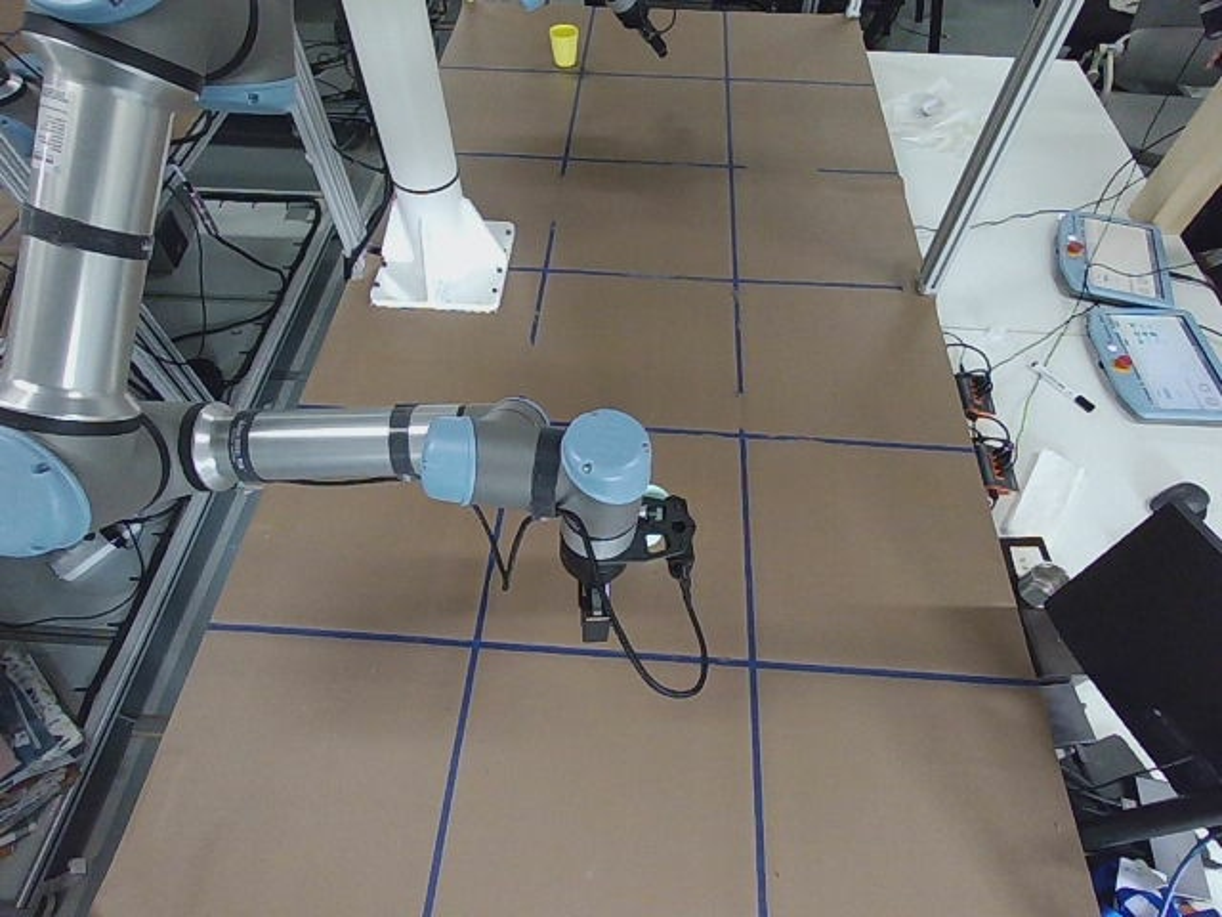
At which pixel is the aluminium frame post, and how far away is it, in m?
(1049, 35), 1.017 m
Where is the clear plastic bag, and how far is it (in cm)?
(932, 119), 194.9 cm
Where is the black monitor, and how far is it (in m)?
(1148, 616), 0.821 m
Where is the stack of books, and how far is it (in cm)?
(41, 742), 152.3 cm
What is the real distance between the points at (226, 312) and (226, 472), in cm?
200.4
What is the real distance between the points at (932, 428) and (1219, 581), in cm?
54.9
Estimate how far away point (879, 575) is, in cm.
108.8
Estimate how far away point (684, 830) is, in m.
0.89
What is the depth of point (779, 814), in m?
0.90
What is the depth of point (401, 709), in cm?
97.2
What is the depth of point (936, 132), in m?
1.93
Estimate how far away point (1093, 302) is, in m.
1.56
